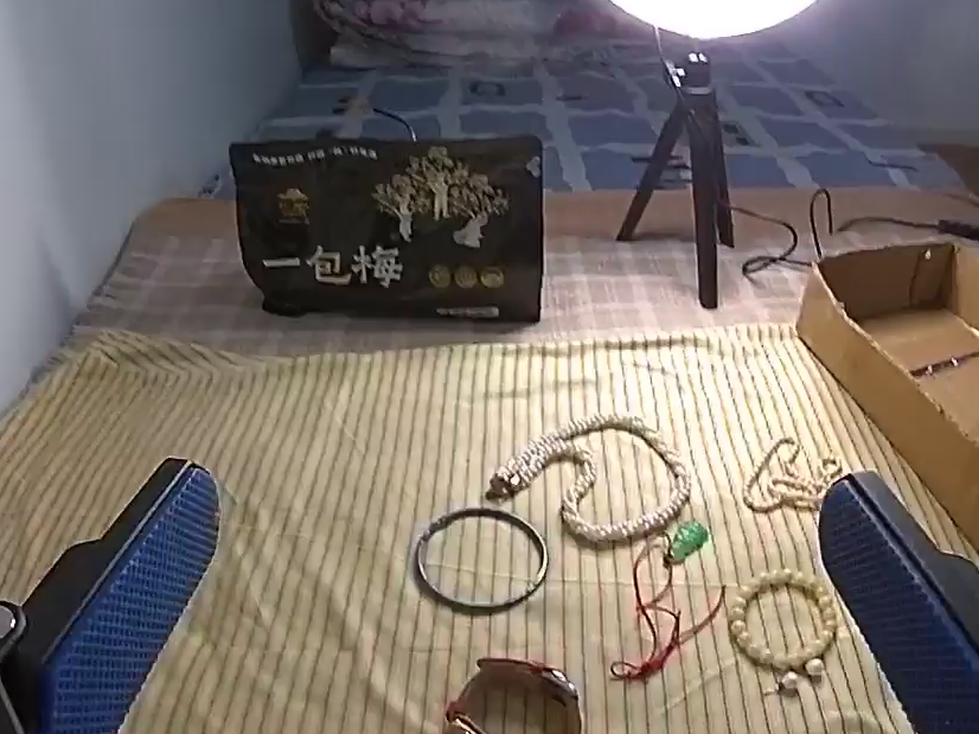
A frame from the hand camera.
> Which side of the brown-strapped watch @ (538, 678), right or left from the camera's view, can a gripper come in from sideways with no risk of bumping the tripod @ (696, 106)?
left
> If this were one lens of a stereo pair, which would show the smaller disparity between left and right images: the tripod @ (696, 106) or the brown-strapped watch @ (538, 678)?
the tripod
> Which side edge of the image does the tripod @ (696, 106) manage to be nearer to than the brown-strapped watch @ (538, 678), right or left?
right
